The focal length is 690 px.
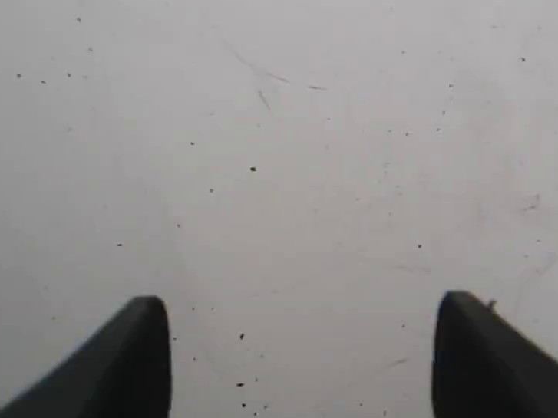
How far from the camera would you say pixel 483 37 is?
0.781 ft

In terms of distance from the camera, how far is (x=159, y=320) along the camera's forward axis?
0.113m

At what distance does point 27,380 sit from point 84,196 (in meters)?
0.072

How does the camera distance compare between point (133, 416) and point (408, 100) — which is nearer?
point (133, 416)

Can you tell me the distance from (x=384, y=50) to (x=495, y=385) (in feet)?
0.552

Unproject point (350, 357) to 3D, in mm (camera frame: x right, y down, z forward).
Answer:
(27, 56, 261)

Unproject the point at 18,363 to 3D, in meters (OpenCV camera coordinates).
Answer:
(-0.094, 0.056, 0.255)

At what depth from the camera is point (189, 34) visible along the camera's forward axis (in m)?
0.234

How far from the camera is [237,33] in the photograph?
0.235 m

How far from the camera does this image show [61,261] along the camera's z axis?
0.815ft

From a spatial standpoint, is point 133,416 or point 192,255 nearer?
point 133,416

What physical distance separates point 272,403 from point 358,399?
3.3cm

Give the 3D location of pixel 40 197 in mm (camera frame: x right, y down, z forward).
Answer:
(-83, -4, 243)

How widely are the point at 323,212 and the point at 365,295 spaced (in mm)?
35

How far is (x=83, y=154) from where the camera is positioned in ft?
0.790

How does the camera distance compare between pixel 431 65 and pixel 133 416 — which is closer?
pixel 133 416

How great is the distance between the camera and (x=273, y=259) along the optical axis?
0.826 feet

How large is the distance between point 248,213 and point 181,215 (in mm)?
24

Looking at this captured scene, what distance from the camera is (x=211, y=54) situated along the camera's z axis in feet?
0.773

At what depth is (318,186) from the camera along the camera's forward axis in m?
0.247

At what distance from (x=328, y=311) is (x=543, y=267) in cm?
8.1
